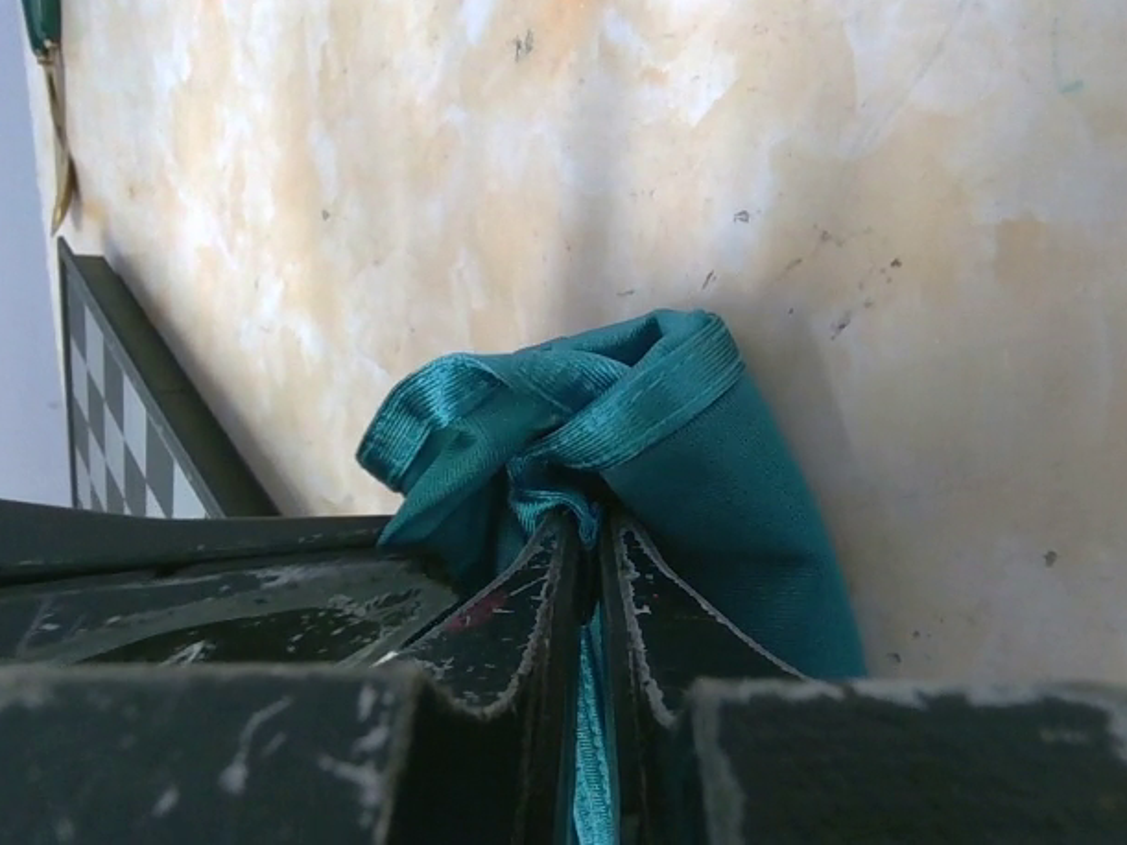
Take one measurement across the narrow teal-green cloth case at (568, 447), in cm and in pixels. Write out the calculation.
Physical size: about 7.3 cm
Opposite edges: (384, 402), (816, 508)
Size in pixels = sqrt((816 - 384)^2 + (508 - 402)^2) = 445 px
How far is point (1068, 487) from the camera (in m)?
0.098
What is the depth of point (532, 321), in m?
0.170
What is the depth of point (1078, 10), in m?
0.090
